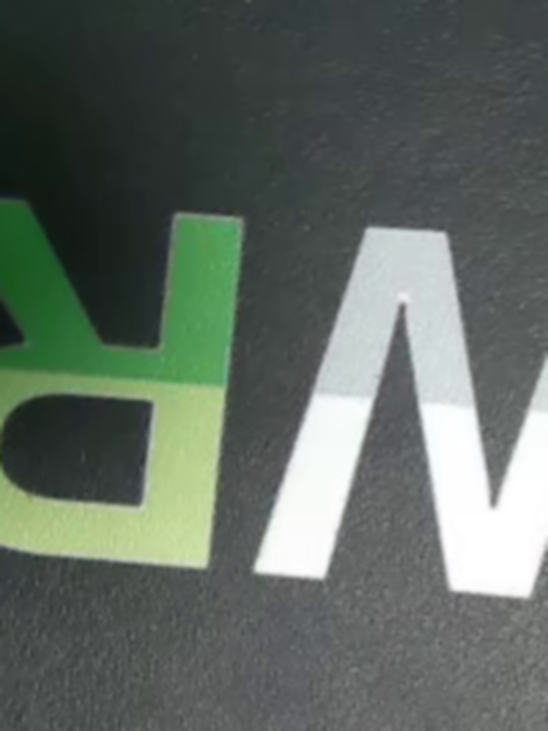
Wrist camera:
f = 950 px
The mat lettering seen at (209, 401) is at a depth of 121 mm.
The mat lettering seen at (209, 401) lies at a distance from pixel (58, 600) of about 32 mm.
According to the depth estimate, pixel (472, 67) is 122 mm from the camera.
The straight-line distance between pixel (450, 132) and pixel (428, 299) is 21 mm.
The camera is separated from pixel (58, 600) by 120 mm.
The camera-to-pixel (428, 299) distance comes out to 119 mm.
